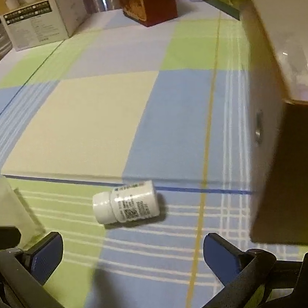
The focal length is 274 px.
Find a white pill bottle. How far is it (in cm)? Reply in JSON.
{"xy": [129, 207], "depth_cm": 19.5}
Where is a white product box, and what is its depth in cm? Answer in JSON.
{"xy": [36, 7], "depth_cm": 41.8}
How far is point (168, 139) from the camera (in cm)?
25.3
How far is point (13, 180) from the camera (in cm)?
26.9
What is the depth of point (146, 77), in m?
0.327
